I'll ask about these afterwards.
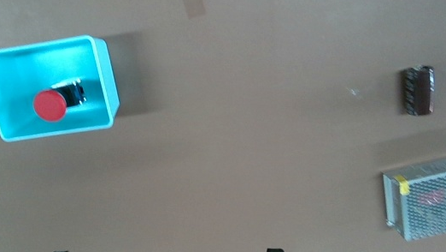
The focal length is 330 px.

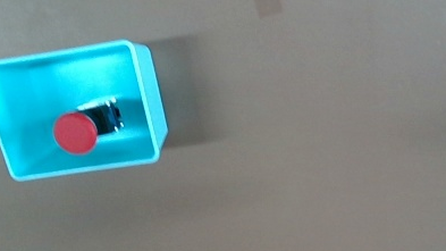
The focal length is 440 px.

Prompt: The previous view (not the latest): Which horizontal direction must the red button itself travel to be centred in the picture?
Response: Right.

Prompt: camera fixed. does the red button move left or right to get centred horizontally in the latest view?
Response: Right.

